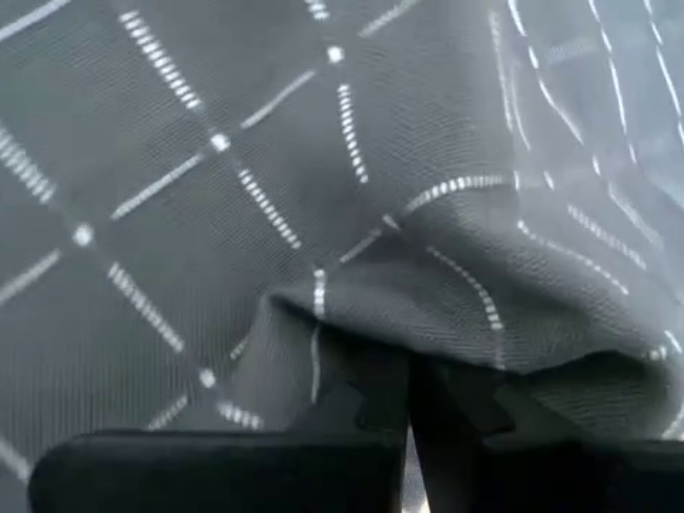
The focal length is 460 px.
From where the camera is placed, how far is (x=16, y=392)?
0.266ft

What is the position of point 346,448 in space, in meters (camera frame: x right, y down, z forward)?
(0.000, 0.014, 0.034)

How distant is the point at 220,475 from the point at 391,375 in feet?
0.14

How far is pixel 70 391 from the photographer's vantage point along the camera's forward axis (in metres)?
0.09

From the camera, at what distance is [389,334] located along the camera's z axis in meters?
0.09

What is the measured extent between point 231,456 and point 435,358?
0.05 meters

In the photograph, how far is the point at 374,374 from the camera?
0.07 meters

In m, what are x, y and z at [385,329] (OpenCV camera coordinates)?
(0.008, 0.014, 0.089)

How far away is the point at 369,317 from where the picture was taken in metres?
0.09

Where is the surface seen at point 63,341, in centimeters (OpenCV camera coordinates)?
(-5.1, 1.6, 8.5)

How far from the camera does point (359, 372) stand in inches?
2.95

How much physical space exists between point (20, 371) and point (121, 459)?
0.06 m

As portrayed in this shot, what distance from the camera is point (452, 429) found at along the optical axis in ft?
0.21

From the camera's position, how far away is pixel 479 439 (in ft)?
0.18

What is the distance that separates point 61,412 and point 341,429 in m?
0.06

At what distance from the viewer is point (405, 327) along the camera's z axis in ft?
0.29
